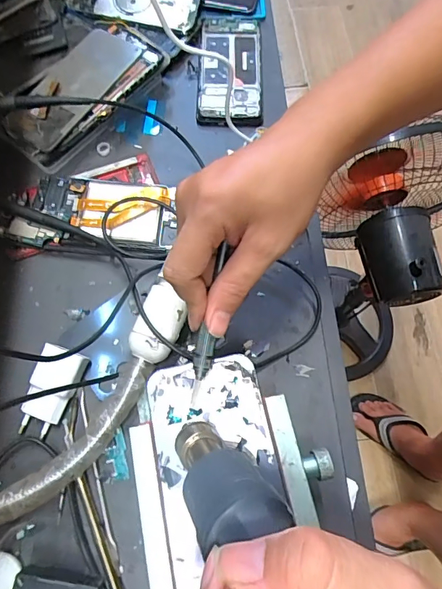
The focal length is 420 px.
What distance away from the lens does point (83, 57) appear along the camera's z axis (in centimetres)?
44.2

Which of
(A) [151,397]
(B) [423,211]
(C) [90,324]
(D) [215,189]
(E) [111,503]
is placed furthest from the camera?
(B) [423,211]

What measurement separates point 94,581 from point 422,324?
1.086m

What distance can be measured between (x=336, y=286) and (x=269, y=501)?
1.058 metres

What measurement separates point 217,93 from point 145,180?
13.5cm

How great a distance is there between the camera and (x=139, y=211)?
0.404 metres

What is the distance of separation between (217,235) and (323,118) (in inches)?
4.00

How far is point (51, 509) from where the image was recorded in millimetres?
324

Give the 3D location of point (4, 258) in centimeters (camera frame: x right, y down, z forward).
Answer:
(-20.2, -3.4, 39.0)

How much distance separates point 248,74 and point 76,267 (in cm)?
29.0

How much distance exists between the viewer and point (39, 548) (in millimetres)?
317

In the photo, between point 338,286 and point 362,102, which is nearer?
point 362,102

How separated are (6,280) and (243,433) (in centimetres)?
25.9

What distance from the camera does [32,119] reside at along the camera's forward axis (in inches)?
16.43

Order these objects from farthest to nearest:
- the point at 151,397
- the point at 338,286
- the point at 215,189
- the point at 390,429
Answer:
the point at 338,286 > the point at 390,429 > the point at 151,397 > the point at 215,189

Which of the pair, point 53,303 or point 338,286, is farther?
point 338,286

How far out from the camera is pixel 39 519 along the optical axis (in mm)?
322

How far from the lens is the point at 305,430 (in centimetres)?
35.1

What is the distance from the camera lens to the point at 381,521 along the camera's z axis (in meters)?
0.960

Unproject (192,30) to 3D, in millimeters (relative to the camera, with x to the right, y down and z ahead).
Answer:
(-34, -316, 499)

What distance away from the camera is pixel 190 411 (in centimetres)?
29.0

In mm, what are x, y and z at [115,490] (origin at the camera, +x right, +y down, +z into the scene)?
(-82, 153, 332)
